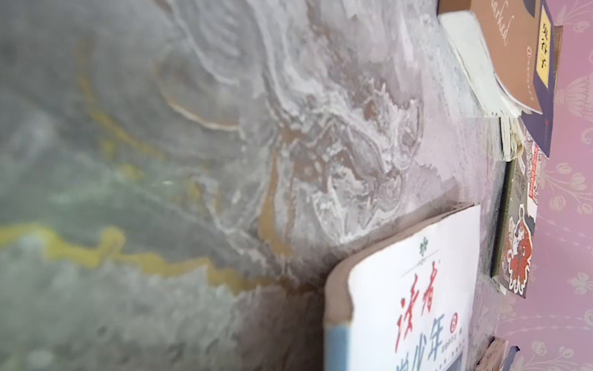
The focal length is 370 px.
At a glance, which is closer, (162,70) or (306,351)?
(162,70)

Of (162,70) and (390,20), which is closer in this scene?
(162,70)

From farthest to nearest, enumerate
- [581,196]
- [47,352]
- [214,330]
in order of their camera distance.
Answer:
1. [581,196]
2. [214,330]
3. [47,352]

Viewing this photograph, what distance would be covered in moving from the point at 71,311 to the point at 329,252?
0.06m

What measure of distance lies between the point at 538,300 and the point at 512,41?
54.9cm

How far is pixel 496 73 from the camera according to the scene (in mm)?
189

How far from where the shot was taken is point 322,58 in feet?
0.28

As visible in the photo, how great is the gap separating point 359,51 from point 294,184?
42 mm

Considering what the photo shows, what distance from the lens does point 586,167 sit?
558 mm

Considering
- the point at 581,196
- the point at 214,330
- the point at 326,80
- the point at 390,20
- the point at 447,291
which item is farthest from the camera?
the point at 581,196

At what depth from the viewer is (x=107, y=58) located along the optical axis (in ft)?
0.16

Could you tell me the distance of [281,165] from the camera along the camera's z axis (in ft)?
0.25

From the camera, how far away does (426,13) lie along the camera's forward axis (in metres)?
0.14

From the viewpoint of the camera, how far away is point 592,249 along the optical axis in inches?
21.64

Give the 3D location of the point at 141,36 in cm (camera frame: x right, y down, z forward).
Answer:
(-1.9, -1.8, 5.1)

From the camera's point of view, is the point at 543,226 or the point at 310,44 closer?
the point at 310,44

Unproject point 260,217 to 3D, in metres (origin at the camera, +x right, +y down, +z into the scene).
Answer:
(-0.006, 0.006, 0.073)

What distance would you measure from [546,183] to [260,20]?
2.227 feet

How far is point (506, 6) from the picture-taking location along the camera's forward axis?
193 mm

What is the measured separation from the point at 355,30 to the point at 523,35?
0.651 ft

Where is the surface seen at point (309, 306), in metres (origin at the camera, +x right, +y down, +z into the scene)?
(0.004, 0.028, 0.090)

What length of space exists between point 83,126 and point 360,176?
0.243 ft

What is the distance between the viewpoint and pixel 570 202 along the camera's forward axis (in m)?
0.57
